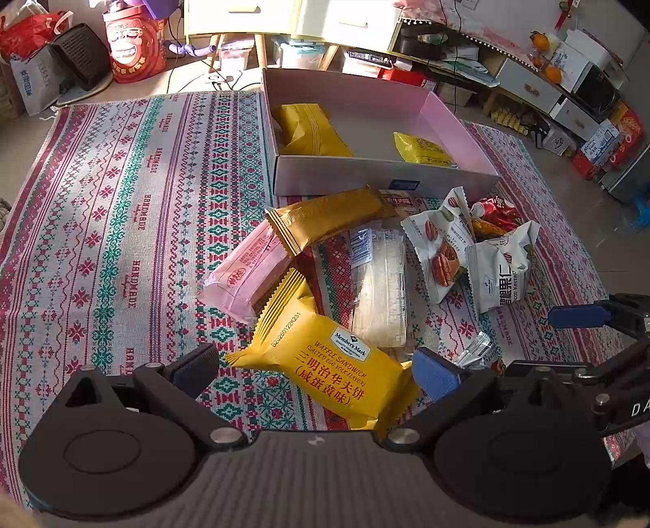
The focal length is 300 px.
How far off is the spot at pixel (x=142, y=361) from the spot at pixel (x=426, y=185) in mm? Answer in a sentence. The segment joining the spot at pixel (x=426, y=185) and the spot at pixel (x=142, y=361) has a length of 296 mm.
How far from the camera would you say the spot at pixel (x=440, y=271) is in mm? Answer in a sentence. Along the camera's viewing axis, the spot at pixel (x=440, y=271) is 226 mm out.
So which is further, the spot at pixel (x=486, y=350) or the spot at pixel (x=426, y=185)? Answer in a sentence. In terms of distance to the camera, between the spot at pixel (x=486, y=350) and the spot at pixel (x=426, y=185) the larger belongs to the spot at pixel (x=426, y=185).
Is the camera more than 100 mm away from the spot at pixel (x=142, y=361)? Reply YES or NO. YES
